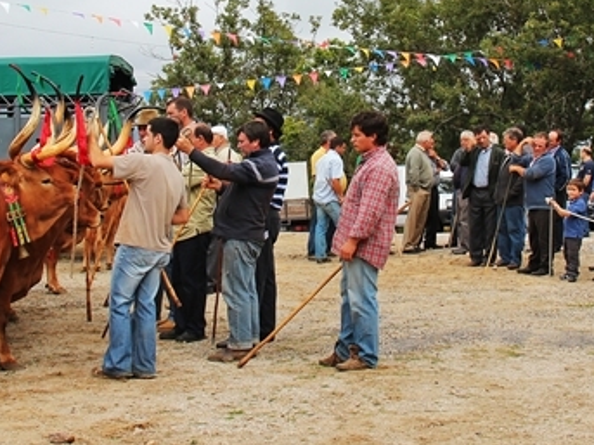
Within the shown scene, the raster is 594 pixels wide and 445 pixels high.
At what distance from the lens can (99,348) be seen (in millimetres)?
9023

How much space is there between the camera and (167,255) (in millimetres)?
7817

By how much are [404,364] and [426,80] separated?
26.2 metres

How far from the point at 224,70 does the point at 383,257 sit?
95.1 ft

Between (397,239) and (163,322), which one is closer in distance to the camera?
(163,322)

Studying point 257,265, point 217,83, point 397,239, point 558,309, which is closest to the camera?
point 257,265

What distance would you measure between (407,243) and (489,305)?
6.21 meters

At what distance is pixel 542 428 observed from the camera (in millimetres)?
6183

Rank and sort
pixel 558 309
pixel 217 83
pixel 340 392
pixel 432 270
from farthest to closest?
pixel 217 83
pixel 432 270
pixel 558 309
pixel 340 392

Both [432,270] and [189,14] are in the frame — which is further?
[189,14]

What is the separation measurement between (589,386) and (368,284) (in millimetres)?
1631

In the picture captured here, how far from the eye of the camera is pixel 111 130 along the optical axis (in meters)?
16.0

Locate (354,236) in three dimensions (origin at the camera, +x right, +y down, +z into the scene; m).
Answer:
(0.38, 0.09, 7.70)

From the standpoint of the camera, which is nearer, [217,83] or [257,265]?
[257,265]

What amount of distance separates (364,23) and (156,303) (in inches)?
1114

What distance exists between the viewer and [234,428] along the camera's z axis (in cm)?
628

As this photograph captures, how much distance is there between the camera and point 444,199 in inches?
954

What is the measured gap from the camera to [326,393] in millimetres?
7154

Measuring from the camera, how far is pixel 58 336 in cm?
967

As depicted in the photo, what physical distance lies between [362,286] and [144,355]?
1541 mm

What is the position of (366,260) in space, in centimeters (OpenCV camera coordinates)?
(47, 26, 779)

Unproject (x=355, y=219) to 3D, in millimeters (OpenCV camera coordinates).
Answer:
(401, -24, 7787)

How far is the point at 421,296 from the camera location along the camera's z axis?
39.5ft
